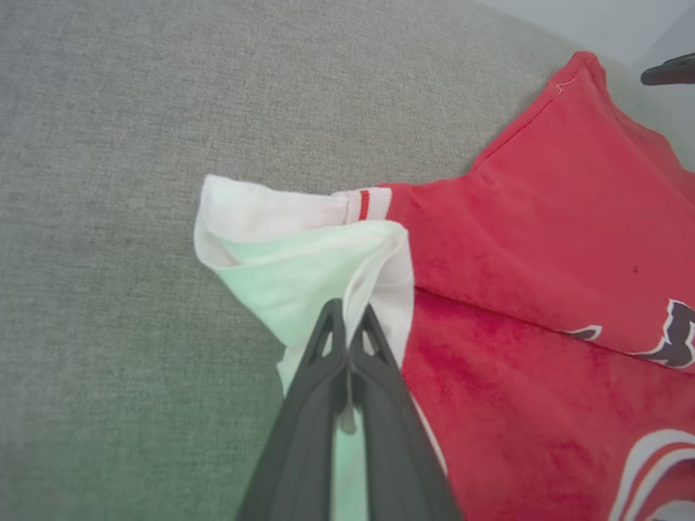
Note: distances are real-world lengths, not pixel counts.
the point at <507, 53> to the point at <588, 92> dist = 2.5in
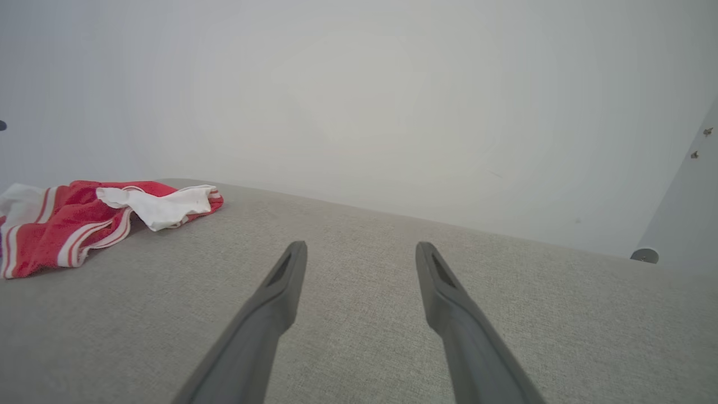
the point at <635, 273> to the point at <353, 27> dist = 20.3in
